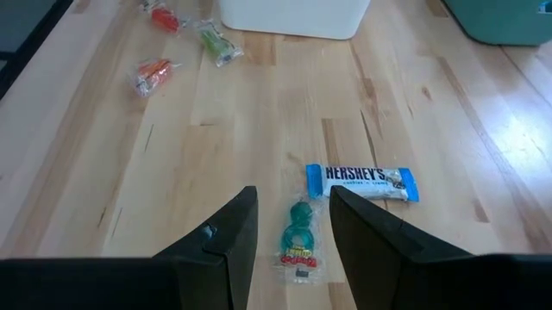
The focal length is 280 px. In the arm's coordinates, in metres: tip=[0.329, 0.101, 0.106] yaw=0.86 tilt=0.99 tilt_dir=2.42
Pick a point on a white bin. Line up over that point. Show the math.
White bin: pixel (323, 18)
Spot straight below the gripper: (286, 273)
Offset right in the image ≈ 0.047 m
Offset up in the image ≈ 0.284 m
Image right, in the arm's axes = (cos(yaw), sin(yaw)) = (cos(0.86), sin(0.86)) = (0.652, 0.758)
Image up, in the arm's axes = (-sin(yaw), cos(yaw)) = (-0.758, 0.652)
Move = offset right * image right + offset up * image up = 0.047 * (0.652, 0.758) + 0.284 * (-0.758, 0.652) = (-0.185, 0.221) m
New position = tip + move = (0.329, 0.101) + (-0.185, 0.221) = (0.144, 0.322) m
Distance to move = sqrt((-0.185)^2 + 0.221^2) = 0.288 m
Lined up before moving (within 0.02 m)? 0.288 >= 0.02, so no
